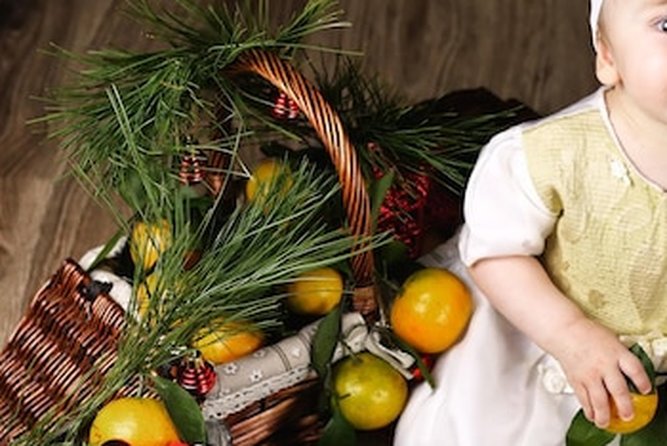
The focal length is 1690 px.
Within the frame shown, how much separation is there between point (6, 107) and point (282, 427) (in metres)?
0.69

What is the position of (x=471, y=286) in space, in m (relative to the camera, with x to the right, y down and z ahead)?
(0.14, 0.06, 1.66)

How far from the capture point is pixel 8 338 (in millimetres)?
1860

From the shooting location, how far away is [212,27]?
1646 millimetres

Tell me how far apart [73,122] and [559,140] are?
0.47 m

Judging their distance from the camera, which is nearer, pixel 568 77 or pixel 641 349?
pixel 641 349

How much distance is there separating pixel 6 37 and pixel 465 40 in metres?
0.61

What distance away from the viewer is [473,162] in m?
1.74

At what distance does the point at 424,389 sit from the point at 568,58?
73cm

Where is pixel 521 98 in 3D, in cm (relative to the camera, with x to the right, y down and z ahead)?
(24, -16, 218)

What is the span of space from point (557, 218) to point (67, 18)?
3.08 ft

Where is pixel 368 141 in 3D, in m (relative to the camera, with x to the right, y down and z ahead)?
(0.04, -0.08, 1.70)

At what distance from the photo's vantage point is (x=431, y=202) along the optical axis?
1.73 m

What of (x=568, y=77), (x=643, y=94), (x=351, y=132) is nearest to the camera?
(x=643, y=94)

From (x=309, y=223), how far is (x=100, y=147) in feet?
0.70

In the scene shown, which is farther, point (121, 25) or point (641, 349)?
point (121, 25)

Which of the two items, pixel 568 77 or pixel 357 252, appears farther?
pixel 568 77

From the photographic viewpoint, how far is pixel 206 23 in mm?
1625

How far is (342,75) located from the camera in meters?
1.77

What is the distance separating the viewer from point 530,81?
7.23 ft

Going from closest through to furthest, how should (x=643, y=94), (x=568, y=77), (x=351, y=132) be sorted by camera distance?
(x=643, y=94) < (x=351, y=132) < (x=568, y=77)

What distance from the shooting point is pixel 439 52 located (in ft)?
7.35

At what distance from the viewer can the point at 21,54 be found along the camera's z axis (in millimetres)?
2222
